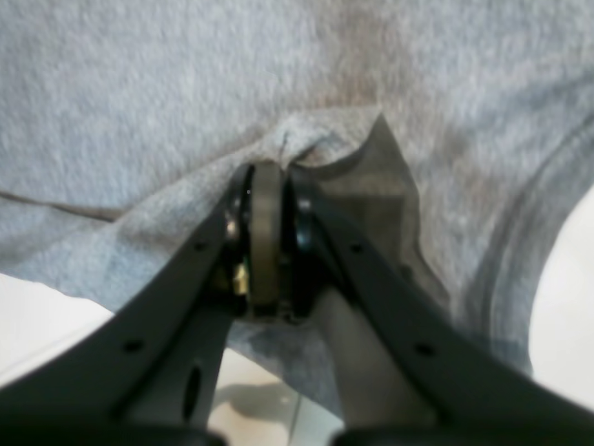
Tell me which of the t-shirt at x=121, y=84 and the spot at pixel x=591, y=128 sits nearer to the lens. spot at pixel x=591, y=128
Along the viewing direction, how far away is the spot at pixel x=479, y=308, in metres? 0.180
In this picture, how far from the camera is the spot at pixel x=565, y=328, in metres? 0.180
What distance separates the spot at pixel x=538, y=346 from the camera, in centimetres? 18.5
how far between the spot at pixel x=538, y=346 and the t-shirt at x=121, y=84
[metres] 0.265
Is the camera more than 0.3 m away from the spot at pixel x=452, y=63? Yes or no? No
